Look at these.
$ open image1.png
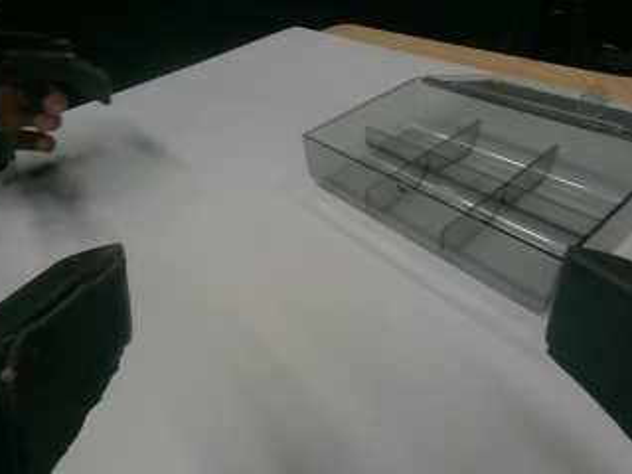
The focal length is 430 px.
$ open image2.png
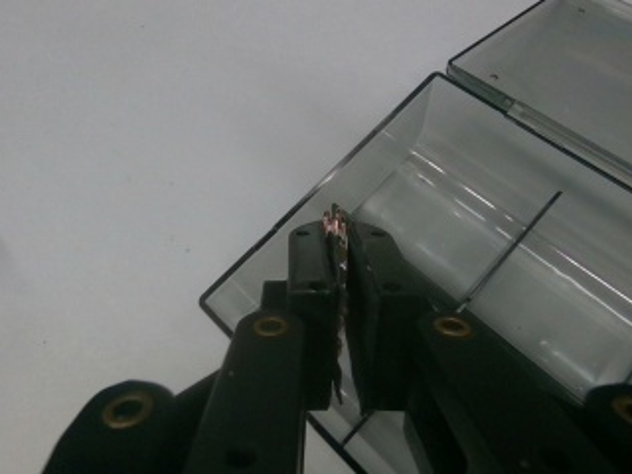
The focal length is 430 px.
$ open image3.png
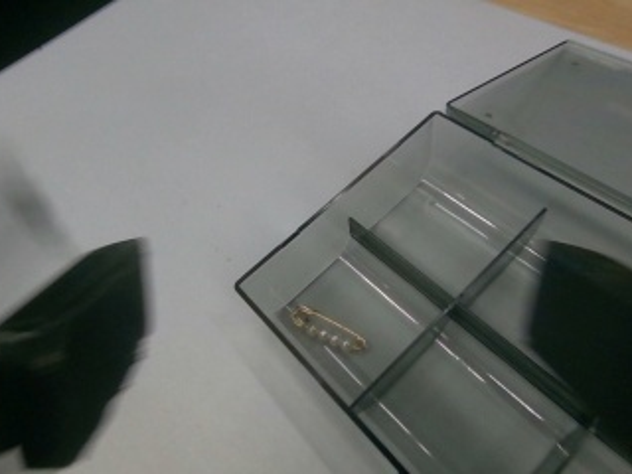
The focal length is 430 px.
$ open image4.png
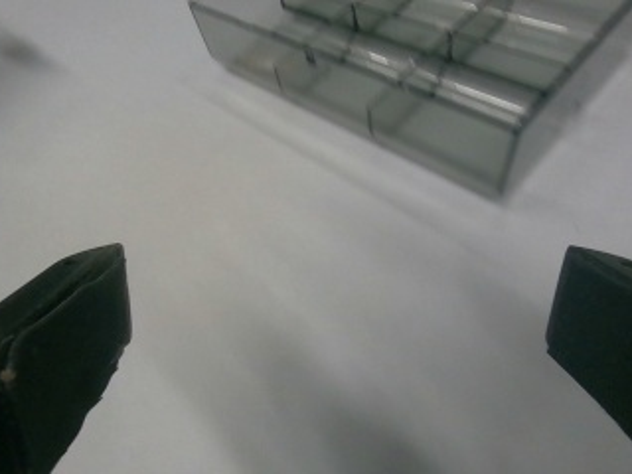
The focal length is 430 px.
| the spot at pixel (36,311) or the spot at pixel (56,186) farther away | spot at pixel (56,186) |
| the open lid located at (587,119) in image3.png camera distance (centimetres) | 24.0 |
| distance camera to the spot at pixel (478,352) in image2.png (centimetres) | 6.5 |
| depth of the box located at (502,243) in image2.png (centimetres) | 18.3 |
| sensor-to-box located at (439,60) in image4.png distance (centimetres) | 22.5 |
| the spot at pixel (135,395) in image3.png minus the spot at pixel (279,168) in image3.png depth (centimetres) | -5.7 |
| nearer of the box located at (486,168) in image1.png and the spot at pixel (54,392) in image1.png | spot at pixel (54,392) in image1.png |
